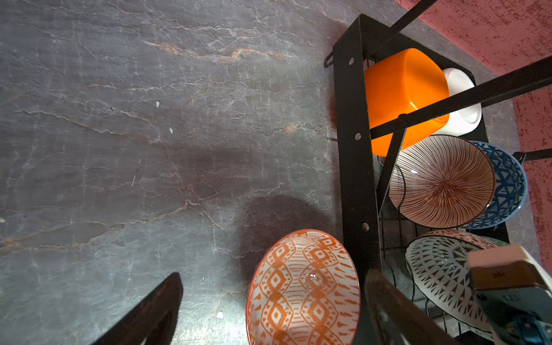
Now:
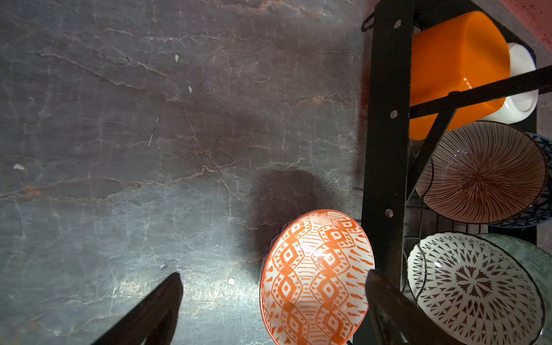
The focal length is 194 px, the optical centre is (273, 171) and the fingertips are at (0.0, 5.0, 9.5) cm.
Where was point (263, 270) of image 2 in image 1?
[249, 299]
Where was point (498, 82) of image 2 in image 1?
[438, 103]
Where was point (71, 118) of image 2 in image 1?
[55, 167]
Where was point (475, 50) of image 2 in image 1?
[416, 78]
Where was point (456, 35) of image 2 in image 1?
[398, 68]
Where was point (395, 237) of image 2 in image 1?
[373, 250]
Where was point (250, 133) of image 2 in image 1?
[230, 165]
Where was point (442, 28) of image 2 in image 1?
[388, 63]
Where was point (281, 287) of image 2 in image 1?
[271, 315]
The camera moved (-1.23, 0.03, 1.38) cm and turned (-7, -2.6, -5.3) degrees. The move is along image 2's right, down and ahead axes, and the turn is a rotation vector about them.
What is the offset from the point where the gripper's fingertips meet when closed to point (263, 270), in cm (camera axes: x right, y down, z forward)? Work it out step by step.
Same point in image 1: (249, 299)
Lens distortion: small
Without the rotation = (249, 299) rotated by (7, 2.6, 5.3) degrees = (249, 265)
Disparity in x = 249 − 263 = -14 px
Pixels from centre = 249 − 273 = -24 px
Depth = (focal length × move right − pixels from centre × move ahead) / disparity = (194 × (-1.23) − (-24) × 1.38) / (-14) = (-238.62 − (-33.12)) / (-14) = -205.5 / (-14) = 14.7 cm
Right of the camera ≈ -0.8 cm
Down from the camera ≈ 7.1 cm
Offset = (right, down, depth) − fingertips = (-0.8, 7.1, 14.7) − (0.0, 5.0, 9.5) = (-0.8, 2.1, 5.2) cm
Is that point where the fingertips would close? no
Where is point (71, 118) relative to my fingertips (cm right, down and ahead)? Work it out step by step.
Same point in image 1: (55, 167)
Lens distortion: small
Without the rotation = (55, 167) rotated by (7, 2.6, 5.3) degrees = (73, 125)
Disparity in y = 125 − 118 = 7 px, too small to triangulate
Estimated depth ≈ 15.4 cm
Right of the camera ≈ -16.1 cm
Down from the camera ≈ -4.0 cm
Offset = (right, down, depth) − fingertips = (-16.1, -4.0, 15.4) − (0.0, 5.0, 9.5) = (-16.1, -9.0, 5.9) cm
Is that point where the fingertips would close? no
